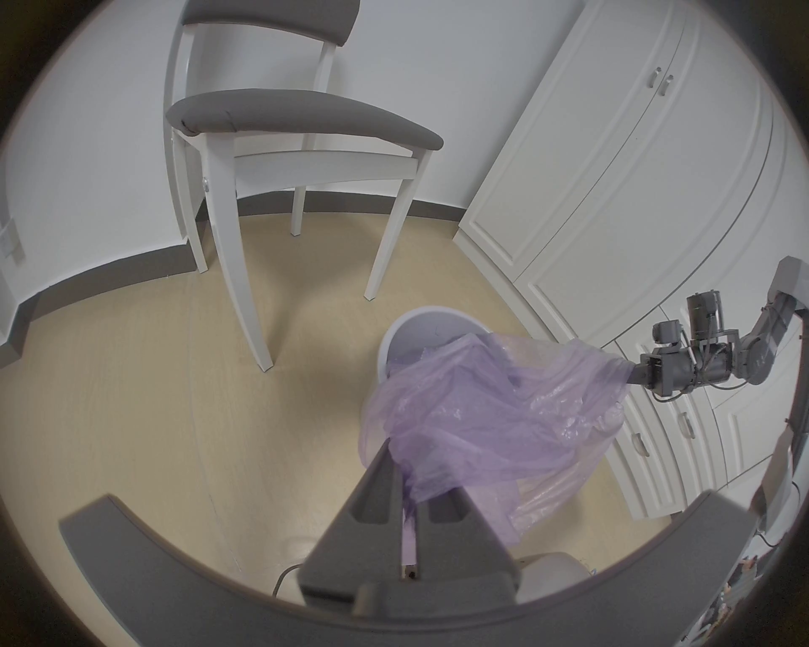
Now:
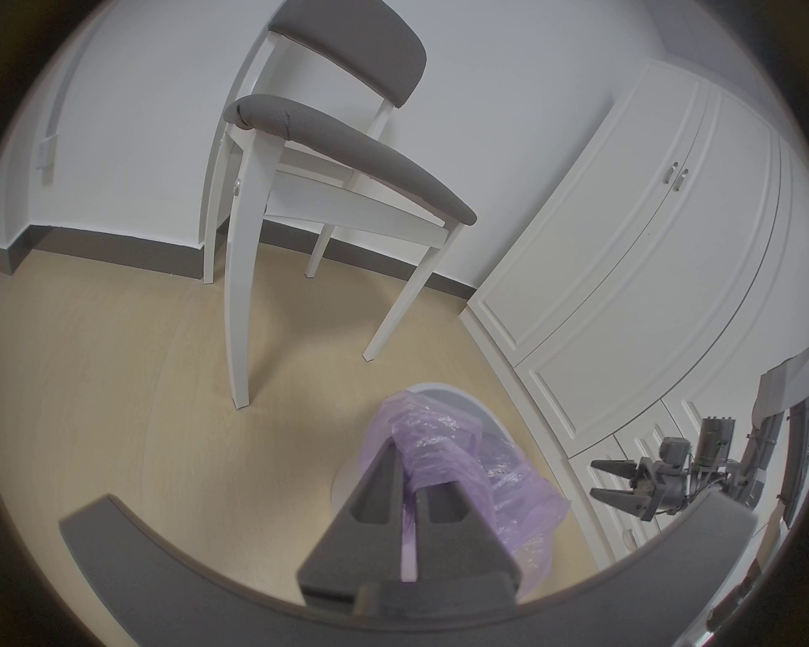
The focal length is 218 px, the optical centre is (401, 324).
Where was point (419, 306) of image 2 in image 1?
[410, 236]
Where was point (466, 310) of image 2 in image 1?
[459, 232]
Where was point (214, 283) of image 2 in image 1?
[209, 269]
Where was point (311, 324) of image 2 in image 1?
[309, 278]
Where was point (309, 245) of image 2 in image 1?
[287, 204]
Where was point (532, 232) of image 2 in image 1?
[514, 143]
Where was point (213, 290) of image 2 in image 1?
[211, 276]
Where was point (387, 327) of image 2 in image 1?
[380, 264]
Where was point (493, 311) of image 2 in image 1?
[485, 229]
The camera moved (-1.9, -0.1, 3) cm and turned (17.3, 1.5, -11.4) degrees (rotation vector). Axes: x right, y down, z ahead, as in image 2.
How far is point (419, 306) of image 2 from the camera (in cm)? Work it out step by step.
Same point in image 1: (410, 236)
Lens distortion: small
Without the rotation = (410, 236) rotated by (-17.3, -1.5, 11.4) degrees = (414, 308)
Parallax in x = 414 − 419 = -5 px, too small to triangulate
Depth ≈ 98.6 cm
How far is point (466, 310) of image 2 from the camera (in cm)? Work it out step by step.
Same point in image 1: (459, 232)
Lens distortion: small
Without the rotation = (459, 232) rotated by (-17.3, -1.5, 11.4) degrees = (459, 314)
Parallax in x = 459 − 466 = -7 px, too small to triangulate
Depth ≈ 107.6 cm
